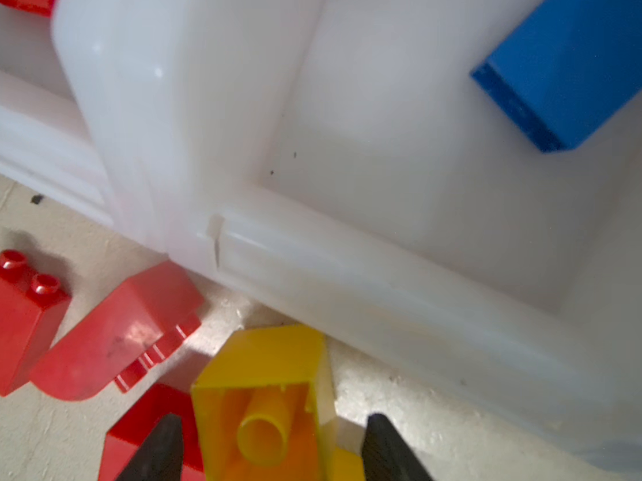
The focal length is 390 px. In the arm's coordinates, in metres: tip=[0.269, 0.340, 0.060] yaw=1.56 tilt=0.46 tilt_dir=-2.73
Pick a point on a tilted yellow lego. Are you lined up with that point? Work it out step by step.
Tilted yellow lego: at (260, 377)
Where the gripper would land: (275, 426)
Gap right in the picture: about -0.004 m
Gap up in the picture: about 0.011 m
Picture right, in the arm's axes = (cos(yaw), sin(yaw)) = (cos(1.56), sin(1.56)) = (0.011, 1.000)
Picture up, in the arm's axes = (-sin(yaw), cos(yaw)) = (-1.000, 0.011)
Move = gap right * picture right + gap up * picture up = -0.004 * (0.011, 1.000) + 0.011 * (-1.000, 0.011) = (-0.011, -0.004) m
Target = tip + move = (0.269, 0.340) + (-0.011, -0.004) = (0.258, 0.336) m
Distance to move = sqrt((-0.011)^2 + (-0.004)^2) = 0.012 m
Lined up (within 0.02 m)? 0.012 < 0.02, so yes
